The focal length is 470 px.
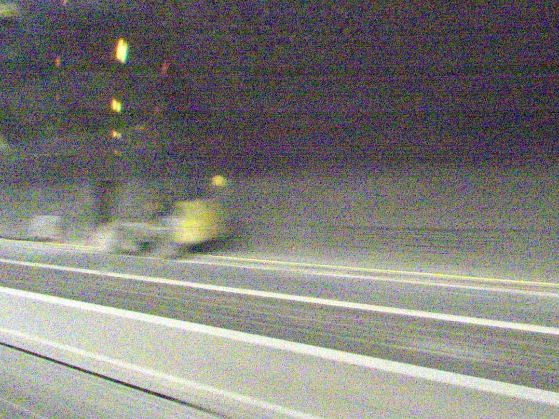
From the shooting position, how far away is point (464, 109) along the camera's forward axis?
9.24m

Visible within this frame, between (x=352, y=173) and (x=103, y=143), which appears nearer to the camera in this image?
(x=352, y=173)

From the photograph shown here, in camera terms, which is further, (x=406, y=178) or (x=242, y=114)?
(x=242, y=114)

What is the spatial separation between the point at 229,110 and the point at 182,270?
4.62 metres

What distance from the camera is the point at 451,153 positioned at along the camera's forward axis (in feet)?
31.6

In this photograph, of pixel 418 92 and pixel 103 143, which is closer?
pixel 418 92

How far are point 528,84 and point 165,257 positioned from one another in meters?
9.24

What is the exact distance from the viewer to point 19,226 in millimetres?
21522

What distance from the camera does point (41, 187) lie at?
2071 cm

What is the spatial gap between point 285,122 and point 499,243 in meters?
5.97

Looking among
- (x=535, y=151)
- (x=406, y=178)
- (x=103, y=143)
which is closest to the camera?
(x=535, y=151)

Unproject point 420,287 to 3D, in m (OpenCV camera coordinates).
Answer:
(2.45, 1.29, 7.98)

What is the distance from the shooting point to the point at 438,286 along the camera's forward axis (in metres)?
8.08

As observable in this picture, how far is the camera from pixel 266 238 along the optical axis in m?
12.8

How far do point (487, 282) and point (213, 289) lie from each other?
4729 millimetres

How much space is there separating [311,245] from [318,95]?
138 inches

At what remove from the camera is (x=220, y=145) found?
1383cm

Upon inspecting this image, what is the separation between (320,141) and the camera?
11643mm

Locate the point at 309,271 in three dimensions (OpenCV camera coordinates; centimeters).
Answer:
(66, 125, 1001)

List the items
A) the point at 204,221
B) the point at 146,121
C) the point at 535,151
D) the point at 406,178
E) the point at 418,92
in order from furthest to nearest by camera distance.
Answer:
the point at 146,121 → the point at 204,221 → the point at 406,178 → the point at 418,92 → the point at 535,151

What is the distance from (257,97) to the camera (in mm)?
12247

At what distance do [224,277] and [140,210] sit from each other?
15.9 feet

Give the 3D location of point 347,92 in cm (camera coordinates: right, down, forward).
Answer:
(157, -258, 1073)
